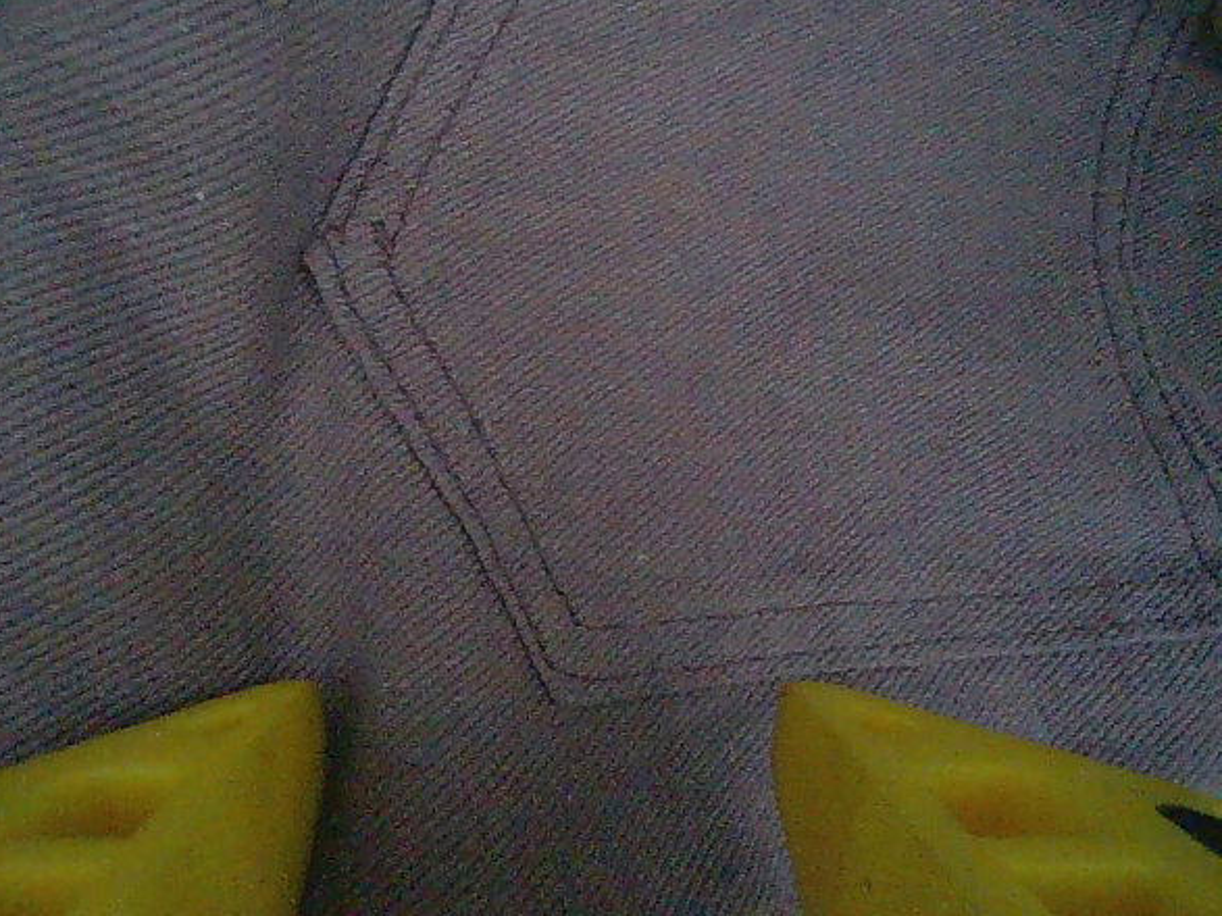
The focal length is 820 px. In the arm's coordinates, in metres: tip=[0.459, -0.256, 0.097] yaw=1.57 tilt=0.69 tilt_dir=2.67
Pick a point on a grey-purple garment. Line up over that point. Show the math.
Grey-purple garment: pixel (723, 334)
Going straight down, the gripper lands at: (536, 720)
Error right in the image ≈ 0.028 m
Error up in the image ≈ 0.049 m
Image right, in the arm's axes = (cos(yaw), sin(yaw)) = (cos(1.57), sin(1.57)) = (0.001, 1.000)
Image up, in the arm's axes = (-sin(yaw), cos(yaw)) = (-1.000, 0.001)
Move = error right × image right + error up × image up = 0.028 × (0.001, 1.000) + 0.049 × (-1.000, 0.001) = (-0.049, 0.028) m
New position = tip + move = (0.459, -0.256) + (-0.049, 0.028) = (0.410, -0.228) m
Distance to move = √((-0.049)² + 0.028²) = 0.056 m
Lined up to begin with (within 0.02 m)? 0.056 ≥ 0.02, so no
